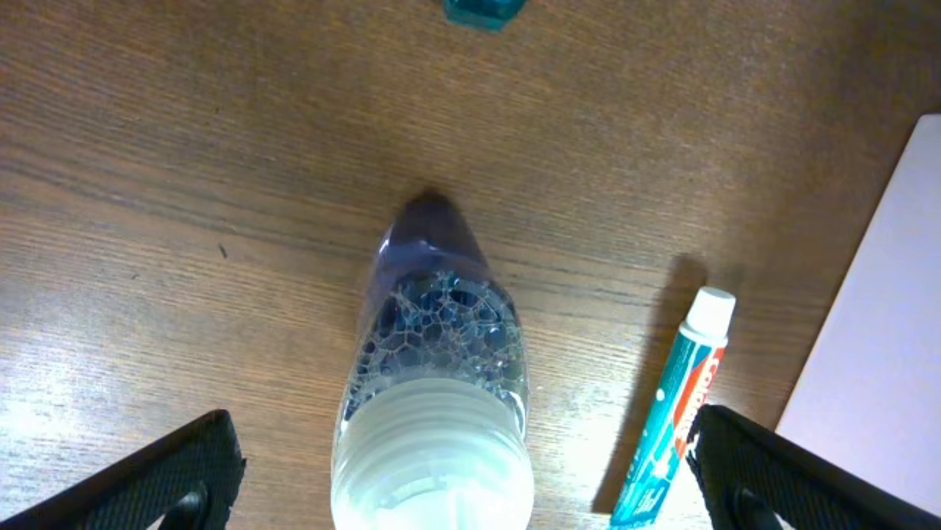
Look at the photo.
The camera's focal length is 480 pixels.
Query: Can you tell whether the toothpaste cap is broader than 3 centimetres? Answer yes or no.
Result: no
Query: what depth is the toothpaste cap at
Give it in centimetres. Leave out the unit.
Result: 21.6
